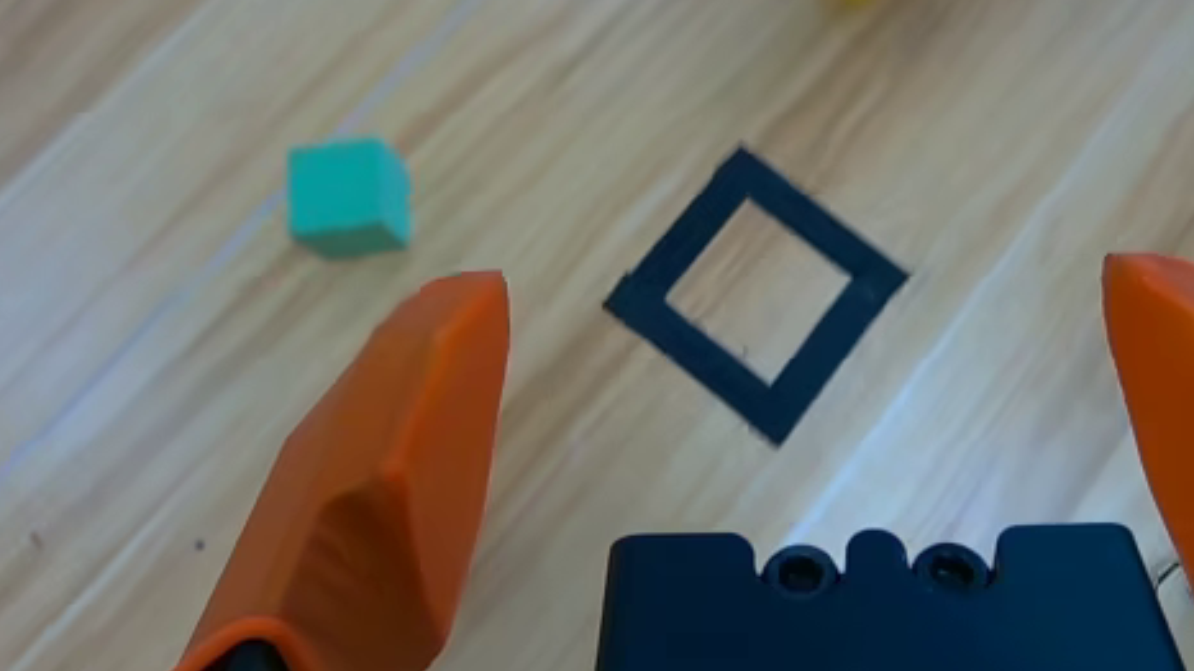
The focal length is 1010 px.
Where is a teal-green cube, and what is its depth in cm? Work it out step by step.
Location: (347, 185)
Endpoints: (288, 198), (408, 198)
Size in pixels = 408 − 288 = 120 px
Real size ≈ 5.0 cm
Distance = focal length × real size ÷ size in pixels = 1010 × 5.0 ÷ 120 = 42.1 cm
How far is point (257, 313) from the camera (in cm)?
45.9
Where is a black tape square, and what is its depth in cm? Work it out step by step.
Location: (775, 403)
Endpoints: (672, 227), (842, 359)
Size in pixels = √((842 − 672)² + (359 − 227)²) = 215 px
Real size ≈ 10.0 cm
Distance = focal length × real size ÷ size in pixels = 1010 × 10.0 ÷ 215 = 47.0 cm
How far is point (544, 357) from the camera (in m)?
0.456
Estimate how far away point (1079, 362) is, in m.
0.460
